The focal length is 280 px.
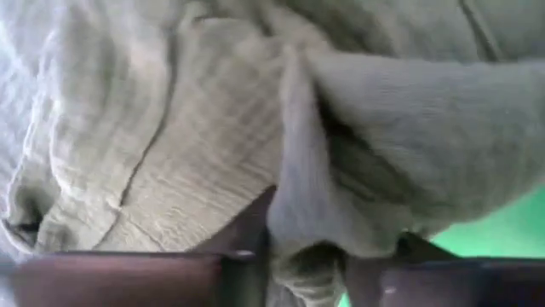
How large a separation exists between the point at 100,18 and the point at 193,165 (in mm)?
73

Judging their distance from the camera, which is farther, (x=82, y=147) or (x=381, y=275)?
(x=82, y=147)

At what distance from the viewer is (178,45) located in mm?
100

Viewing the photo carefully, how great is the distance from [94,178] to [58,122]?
2.9 cm

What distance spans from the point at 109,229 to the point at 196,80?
0.095 metres

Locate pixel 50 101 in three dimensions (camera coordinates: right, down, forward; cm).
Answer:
(-10.4, -2.6, 12.6)

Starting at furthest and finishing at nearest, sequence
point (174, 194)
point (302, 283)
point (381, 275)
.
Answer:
1. point (174, 194)
2. point (302, 283)
3. point (381, 275)

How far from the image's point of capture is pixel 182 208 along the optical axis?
112 millimetres

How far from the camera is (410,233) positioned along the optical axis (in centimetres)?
6.9

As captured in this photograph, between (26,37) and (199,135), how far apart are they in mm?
112

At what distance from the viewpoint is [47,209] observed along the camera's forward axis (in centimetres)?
15.5

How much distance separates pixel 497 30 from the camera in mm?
73

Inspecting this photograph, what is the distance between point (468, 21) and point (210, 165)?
0.298 feet

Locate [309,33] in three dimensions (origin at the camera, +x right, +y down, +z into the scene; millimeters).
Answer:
(11, -39, 87)

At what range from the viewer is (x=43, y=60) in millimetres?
127

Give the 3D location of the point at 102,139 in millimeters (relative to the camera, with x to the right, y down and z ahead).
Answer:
(-73, -7, 116)

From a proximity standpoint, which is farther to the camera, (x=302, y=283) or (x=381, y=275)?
(x=302, y=283)

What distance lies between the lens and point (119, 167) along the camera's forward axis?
118mm

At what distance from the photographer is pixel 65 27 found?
11.4 cm

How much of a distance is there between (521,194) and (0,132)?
9.62 inches

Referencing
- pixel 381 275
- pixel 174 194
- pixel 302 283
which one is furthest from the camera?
pixel 174 194

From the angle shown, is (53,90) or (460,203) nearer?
(460,203)

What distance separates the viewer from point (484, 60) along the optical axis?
7.6cm
